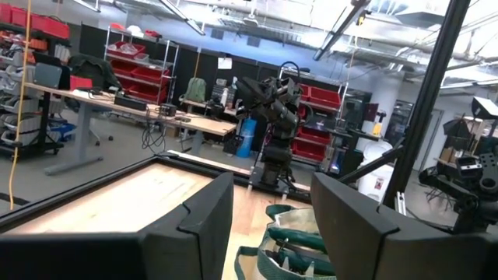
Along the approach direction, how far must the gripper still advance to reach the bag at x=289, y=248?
8.8 centimeters.
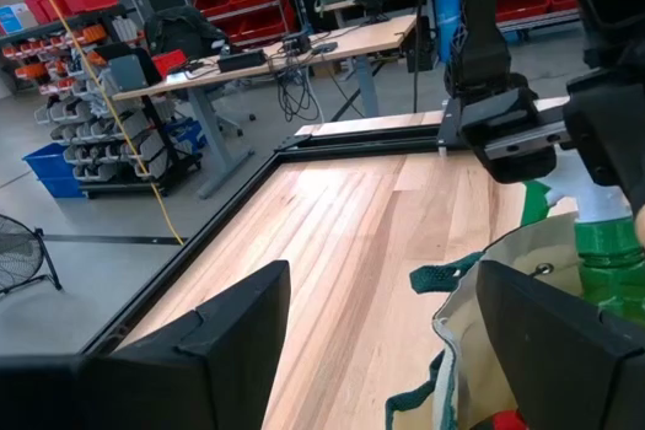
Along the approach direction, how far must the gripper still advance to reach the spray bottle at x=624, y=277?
7.4 centimeters.
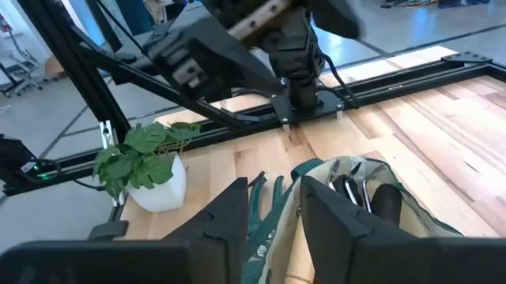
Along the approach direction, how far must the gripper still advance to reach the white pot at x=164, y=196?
22.3 centimeters.
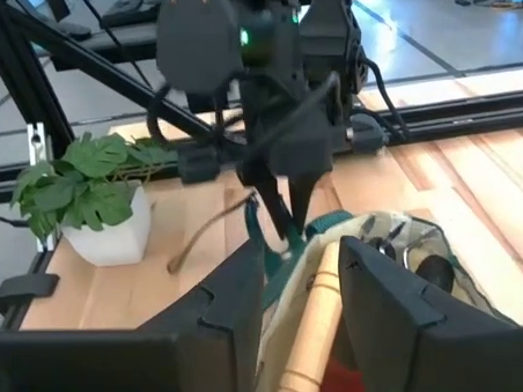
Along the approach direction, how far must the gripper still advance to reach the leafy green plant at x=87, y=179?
21.2 centimeters.
